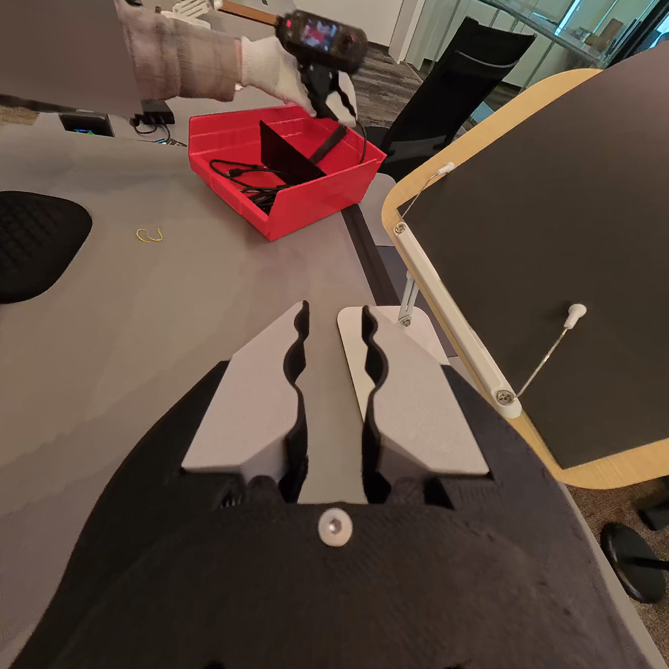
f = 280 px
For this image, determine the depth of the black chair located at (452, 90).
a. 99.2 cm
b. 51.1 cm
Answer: a
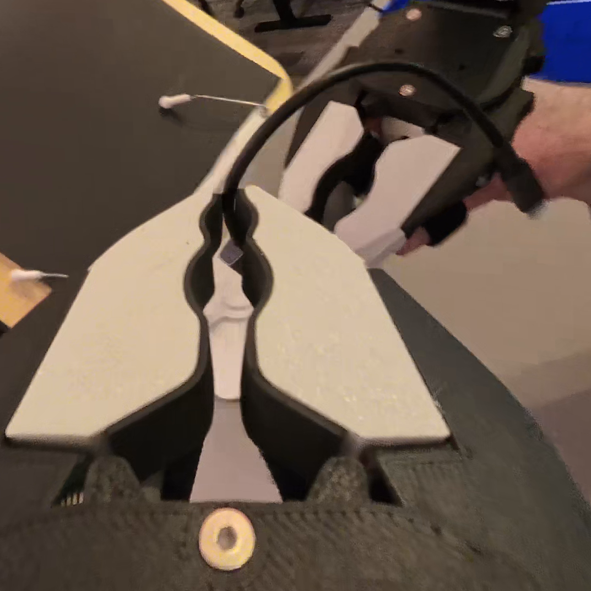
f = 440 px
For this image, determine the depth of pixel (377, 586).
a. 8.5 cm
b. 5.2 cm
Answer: b
